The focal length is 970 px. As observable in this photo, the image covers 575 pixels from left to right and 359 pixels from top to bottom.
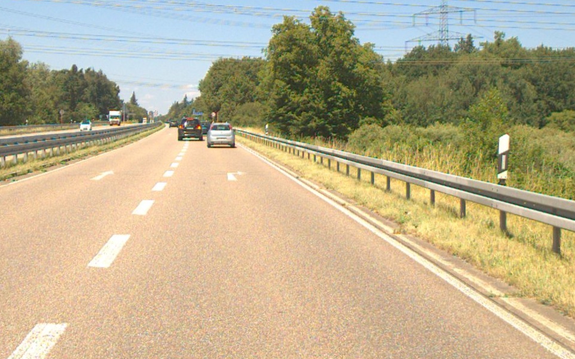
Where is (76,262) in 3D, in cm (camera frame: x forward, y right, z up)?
(1068, -233, -87)

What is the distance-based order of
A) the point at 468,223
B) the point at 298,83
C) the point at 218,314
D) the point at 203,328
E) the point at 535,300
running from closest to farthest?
the point at 203,328
the point at 218,314
the point at 535,300
the point at 468,223
the point at 298,83

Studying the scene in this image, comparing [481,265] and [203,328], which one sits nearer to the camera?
[203,328]

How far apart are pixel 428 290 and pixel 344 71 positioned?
227ft

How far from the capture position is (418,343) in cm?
694

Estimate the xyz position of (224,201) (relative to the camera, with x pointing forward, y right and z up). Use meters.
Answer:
(18.99, -1.24, -0.40)

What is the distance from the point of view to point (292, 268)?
34.0ft

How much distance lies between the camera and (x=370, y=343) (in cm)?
690

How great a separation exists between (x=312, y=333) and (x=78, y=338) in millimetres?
1697

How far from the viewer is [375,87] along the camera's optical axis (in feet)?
259

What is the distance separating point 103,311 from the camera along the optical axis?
794cm

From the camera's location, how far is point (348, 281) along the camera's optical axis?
9.65 metres

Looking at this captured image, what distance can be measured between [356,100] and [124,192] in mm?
58298

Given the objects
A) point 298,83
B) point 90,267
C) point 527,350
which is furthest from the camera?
point 298,83

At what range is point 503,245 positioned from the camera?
38.5 ft

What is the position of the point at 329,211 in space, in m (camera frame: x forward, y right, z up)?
(16.95, 0.72, -0.53)

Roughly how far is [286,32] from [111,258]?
68.3 metres

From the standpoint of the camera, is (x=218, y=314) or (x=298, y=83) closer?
(x=218, y=314)

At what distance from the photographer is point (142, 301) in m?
8.39

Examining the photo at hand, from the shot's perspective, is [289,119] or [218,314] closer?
[218,314]

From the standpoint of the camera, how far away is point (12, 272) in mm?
9962

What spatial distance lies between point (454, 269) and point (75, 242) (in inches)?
193

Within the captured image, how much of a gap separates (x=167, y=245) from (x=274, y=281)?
9.69 feet
